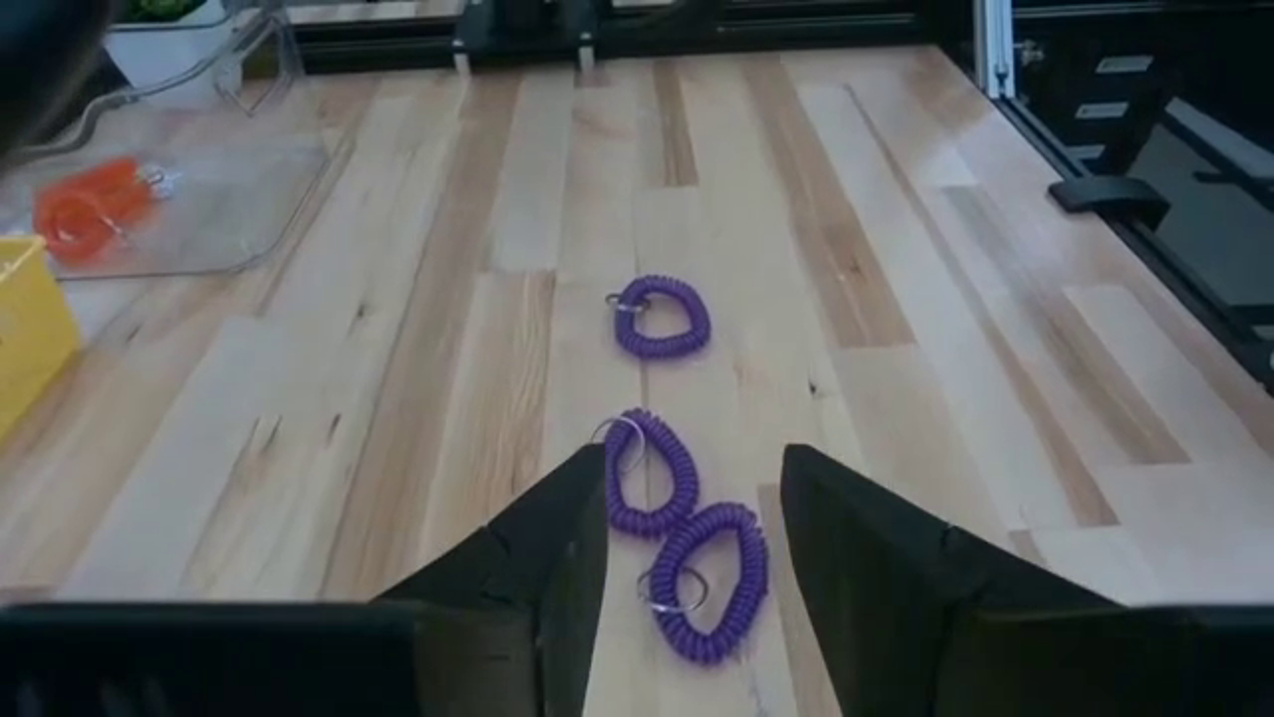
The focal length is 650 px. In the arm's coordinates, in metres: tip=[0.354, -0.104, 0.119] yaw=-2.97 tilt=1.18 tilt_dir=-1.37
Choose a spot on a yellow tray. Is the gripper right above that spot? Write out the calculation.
Yellow tray: at (36, 321)
Spot straight below the gripper: below the picture
Gap right in the picture ≈ -0.296 m
Gap up in the picture ≈ 0.164 m
Picture right, in the arm's axes = (cos(yaw), sin(yaw)) = (cos(-2.97), sin(-2.97)) = (-0.985, -0.171)
Picture up, in the arm's axes = (-sin(yaw), cos(yaw)) = (0.171, -0.985)
Move = gap right × picture right + gap up × picture up = -0.296 × (-0.985, -0.171) + 0.164 × (0.171, -0.985) = (0.320, -0.111) m
Target = tip + move = (0.354, -0.104) + (0.320, -0.111) = (0.674, -0.215) m
Distance to move = √(0.320² + (-0.111)²) = 0.339 m
Lined up (within 0.02 m)? 0.339 ≥ 0.02, so no
